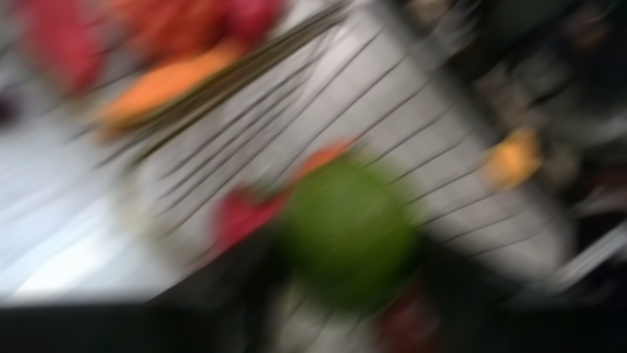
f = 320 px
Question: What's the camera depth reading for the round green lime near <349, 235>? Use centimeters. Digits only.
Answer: 8.5

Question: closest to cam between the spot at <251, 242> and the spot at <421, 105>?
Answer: spot at <251, 242>

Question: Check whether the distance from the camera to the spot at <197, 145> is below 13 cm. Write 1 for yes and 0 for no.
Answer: 0

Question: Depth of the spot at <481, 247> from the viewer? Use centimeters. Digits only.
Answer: 42.2

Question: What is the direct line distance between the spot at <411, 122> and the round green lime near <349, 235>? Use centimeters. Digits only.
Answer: 38.7

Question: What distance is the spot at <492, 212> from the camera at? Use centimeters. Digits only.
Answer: 46.8

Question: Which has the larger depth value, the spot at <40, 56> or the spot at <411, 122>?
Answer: spot at <411, 122>

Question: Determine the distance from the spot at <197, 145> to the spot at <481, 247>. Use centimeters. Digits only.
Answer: 37.6

